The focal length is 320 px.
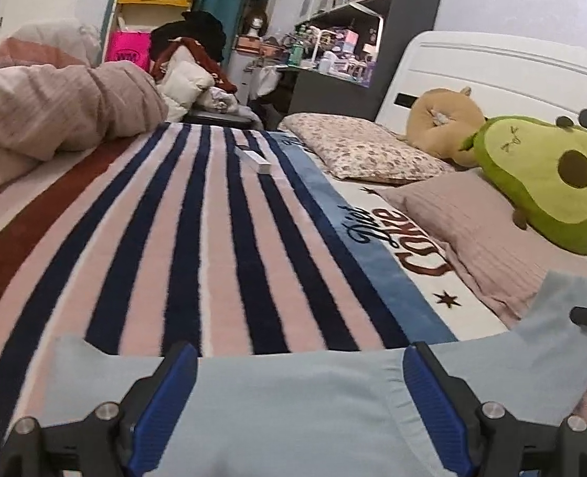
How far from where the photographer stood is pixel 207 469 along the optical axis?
145mm

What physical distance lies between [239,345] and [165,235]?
0.20 meters

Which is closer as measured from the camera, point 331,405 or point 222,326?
point 331,405

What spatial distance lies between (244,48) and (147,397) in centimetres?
294.0

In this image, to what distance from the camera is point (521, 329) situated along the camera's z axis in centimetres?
30.3

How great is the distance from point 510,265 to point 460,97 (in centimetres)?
72.5

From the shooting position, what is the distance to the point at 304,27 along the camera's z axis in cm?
229.4

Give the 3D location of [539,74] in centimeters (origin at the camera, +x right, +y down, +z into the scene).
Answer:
(70.4, -49.3, 63.9)

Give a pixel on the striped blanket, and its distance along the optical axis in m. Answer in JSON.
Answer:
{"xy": [209, 242], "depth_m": 0.391}

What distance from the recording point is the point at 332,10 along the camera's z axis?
1768 millimetres

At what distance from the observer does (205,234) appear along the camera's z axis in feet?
1.33

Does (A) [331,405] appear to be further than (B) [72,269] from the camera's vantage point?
No

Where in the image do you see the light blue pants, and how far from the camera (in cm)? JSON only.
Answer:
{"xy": [283, 441], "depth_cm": 17.2}

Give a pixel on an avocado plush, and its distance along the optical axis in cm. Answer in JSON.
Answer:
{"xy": [550, 179], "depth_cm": 47.4}

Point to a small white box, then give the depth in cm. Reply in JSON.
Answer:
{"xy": [257, 161], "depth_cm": 70.5}

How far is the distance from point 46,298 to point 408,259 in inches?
18.17

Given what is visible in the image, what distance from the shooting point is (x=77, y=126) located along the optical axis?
19.81 inches

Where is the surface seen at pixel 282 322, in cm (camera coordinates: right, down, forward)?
(-1.0, 7.7, 28.8)

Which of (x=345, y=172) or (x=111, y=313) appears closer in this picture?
(x=111, y=313)

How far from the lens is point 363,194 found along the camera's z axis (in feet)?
2.27

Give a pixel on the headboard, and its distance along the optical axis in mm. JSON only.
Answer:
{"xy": [540, 74], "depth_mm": 636}

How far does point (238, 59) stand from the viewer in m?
2.49
